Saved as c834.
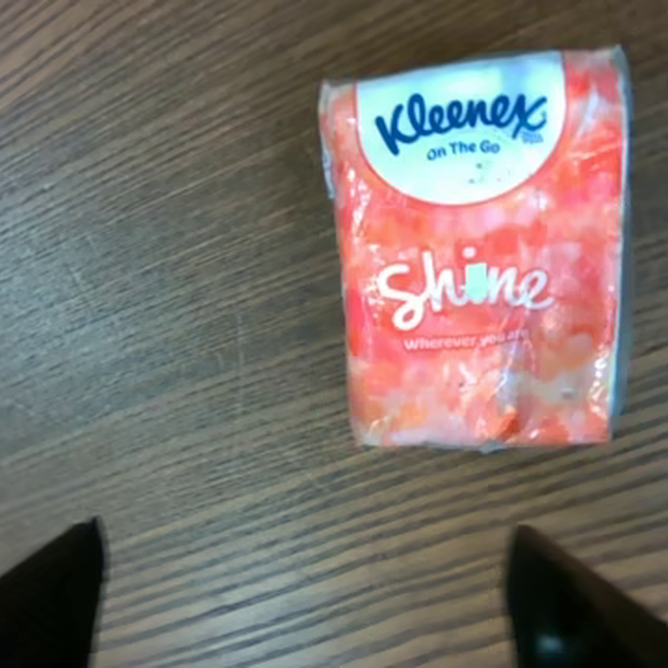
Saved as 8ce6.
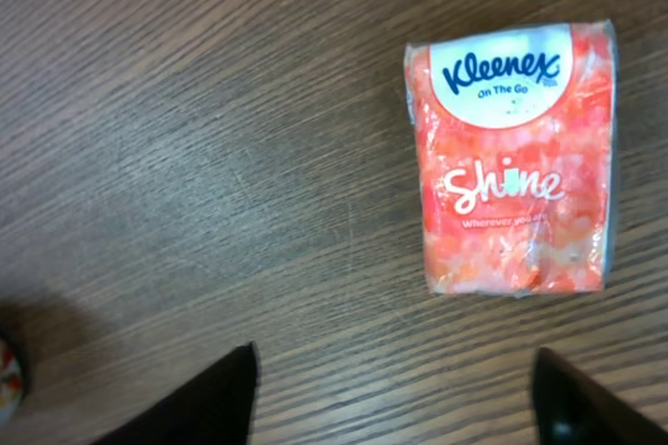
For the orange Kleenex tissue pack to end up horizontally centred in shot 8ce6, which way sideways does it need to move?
Left

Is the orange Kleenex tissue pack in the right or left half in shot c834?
Right

